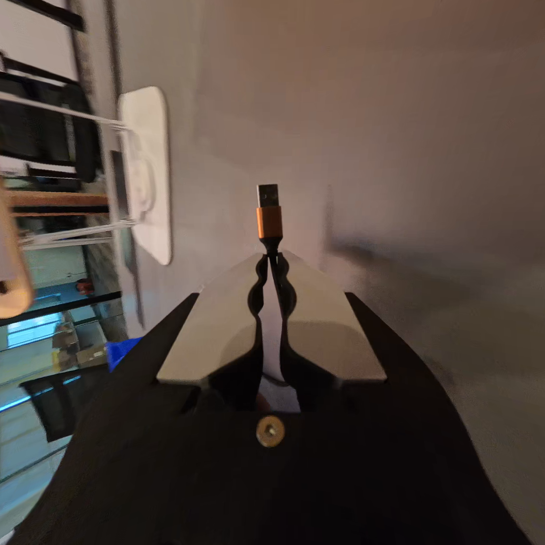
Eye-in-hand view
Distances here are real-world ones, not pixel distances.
**How much distance lies between point <335, 167> and point <474, 155>, point to point?**
2.5 inches.

**Which is nearer to us in this shot, point <43, 489> or point <335, 167>?**
Point <335, 167>.

**Point <1, 244> is further than point <256, 306> by how much?**
5.3 inches.

